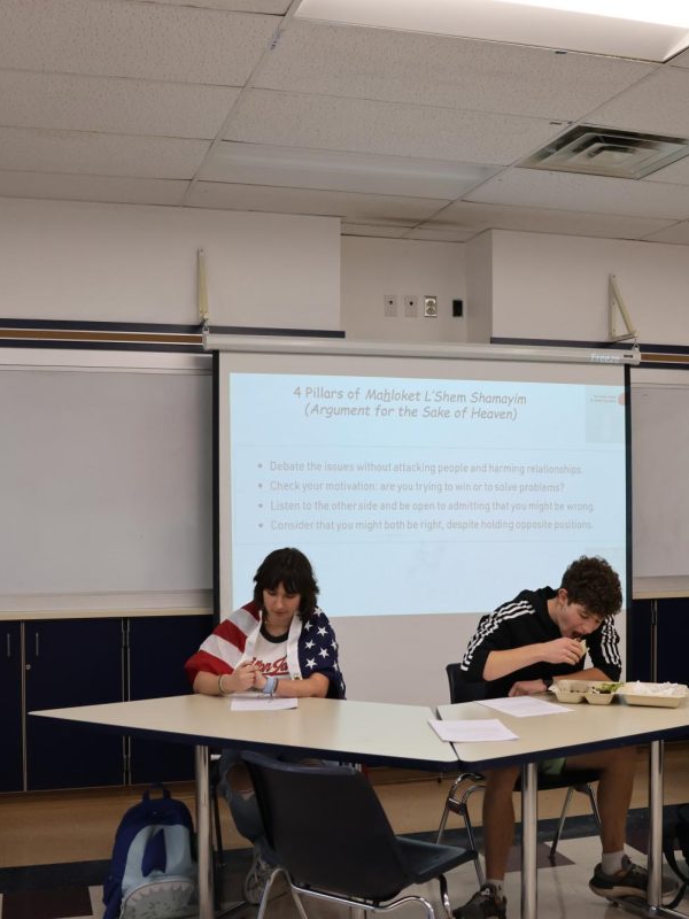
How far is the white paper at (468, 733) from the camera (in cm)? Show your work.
Opposite edges: (434, 732), (513, 733)
True size ≈ 23.3 cm
Size in pixels = √((513 − 434)² + (733 − 732)²) = 79 px
Focal length ≈ 1070 px
Depth = focal length × true size / size in pixels = 1070 × 23.3 / 79 = 315.6 cm
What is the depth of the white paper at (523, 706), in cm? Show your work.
Opposite edges: (475, 702), (570, 709)
True size ≈ 31.4 cm
Size in pixels = √((570 − 475)² + (709 − 702)²) = 95 px
Depth = focal length × true size / size in pixels = 1070 × 31.4 / 95 = 353.7 cm
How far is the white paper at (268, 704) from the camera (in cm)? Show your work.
Opposite edges: (229, 703), (298, 702)
True size ≈ 23.0 cm
Size in pixels = √((298 − 229)² + (703 − 702)²) = 69 px
Depth = focal length × true size / size in pixels = 1070 × 23.0 / 69 = 356.7 cm
